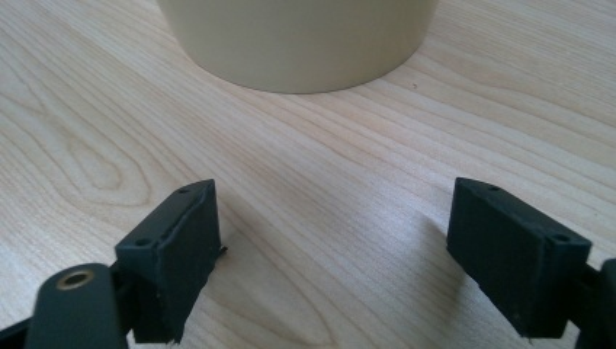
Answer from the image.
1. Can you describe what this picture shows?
Two black gripper fingers are held open above a light wood-grain surface, with the lower part of a rounded beige object at the top.
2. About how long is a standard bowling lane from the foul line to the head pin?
It is about 18 metres, or 60 feet, long.
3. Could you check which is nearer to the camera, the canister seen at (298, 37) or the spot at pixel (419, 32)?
The canister seen at (298, 37)
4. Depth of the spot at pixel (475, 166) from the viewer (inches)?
4.7 inches
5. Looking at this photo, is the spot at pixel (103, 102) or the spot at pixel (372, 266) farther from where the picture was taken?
The spot at pixel (103, 102)
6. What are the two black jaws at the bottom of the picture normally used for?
They are used for gripping and holding objects.
